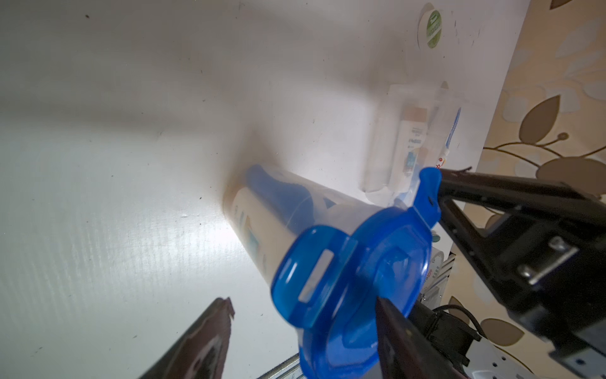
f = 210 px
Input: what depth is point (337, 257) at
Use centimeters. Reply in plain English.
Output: In camera coordinates, point (337, 257) has a depth of 8.5 cm.
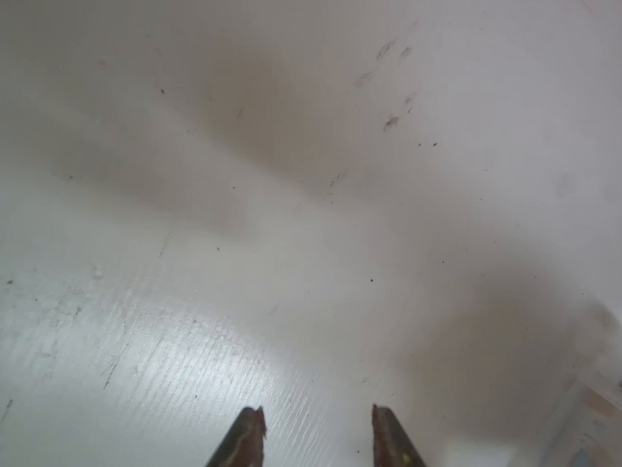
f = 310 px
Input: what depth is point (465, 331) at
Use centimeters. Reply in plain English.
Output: In camera coordinates, point (465, 331) has a depth of 22.2 cm.
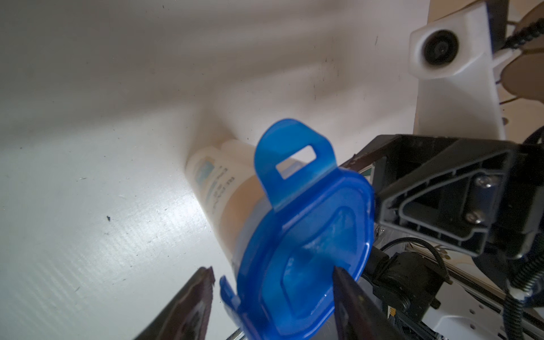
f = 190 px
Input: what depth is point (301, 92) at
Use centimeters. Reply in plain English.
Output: In camera coordinates, point (301, 92) has a depth of 23.3 cm.
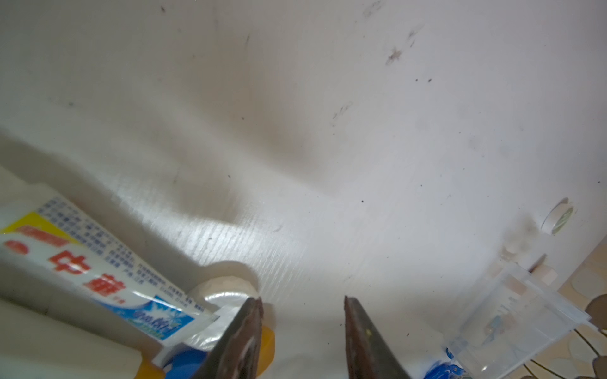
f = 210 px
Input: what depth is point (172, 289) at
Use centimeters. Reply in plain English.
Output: In camera coordinates, point (172, 289) has a depth of 9.9 cm.
